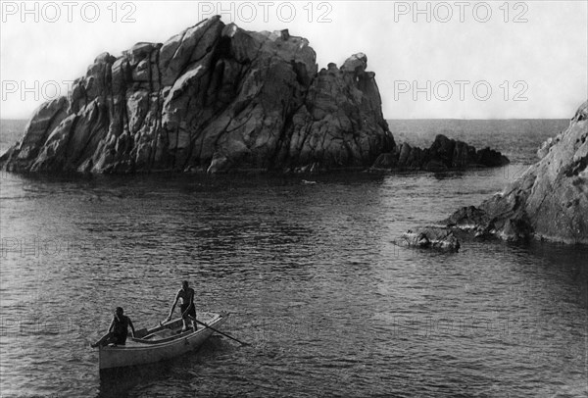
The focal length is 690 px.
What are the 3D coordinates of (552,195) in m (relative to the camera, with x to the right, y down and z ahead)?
(23.96, -0.32, 64.31)

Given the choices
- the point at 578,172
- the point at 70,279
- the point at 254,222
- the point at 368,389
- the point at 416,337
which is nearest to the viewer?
the point at 368,389

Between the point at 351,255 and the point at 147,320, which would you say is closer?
the point at 147,320

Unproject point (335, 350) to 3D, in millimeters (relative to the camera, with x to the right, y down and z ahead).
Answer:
(2295, 8343, 38188)

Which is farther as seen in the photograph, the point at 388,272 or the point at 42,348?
the point at 388,272

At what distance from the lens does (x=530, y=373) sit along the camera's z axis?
1382 inches

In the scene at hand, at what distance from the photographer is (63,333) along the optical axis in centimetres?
4066

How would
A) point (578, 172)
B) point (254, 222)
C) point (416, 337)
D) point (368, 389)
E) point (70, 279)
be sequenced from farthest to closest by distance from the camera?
point (254, 222) > point (578, 172) > point (70, 279) > point (416, 337) > point (368, 389)

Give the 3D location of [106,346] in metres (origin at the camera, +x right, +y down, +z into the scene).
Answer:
(-9.21, 7.24, 34.00)

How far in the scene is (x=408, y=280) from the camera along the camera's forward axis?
52562mm

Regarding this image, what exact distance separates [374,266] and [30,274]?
89.8ft

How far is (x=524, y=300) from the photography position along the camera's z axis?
47.2m

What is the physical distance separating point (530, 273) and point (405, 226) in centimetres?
2184

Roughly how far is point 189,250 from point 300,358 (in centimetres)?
2800

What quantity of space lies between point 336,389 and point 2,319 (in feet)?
73.0

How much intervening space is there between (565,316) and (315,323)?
15.8 meters

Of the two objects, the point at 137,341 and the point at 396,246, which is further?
the point at 396,246

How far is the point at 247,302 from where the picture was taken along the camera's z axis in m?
47.2

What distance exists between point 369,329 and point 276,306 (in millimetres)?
7401

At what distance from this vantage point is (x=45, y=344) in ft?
127

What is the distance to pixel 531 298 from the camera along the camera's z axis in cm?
4756

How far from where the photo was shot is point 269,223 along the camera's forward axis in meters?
75.6

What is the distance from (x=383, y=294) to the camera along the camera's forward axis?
1932 inches
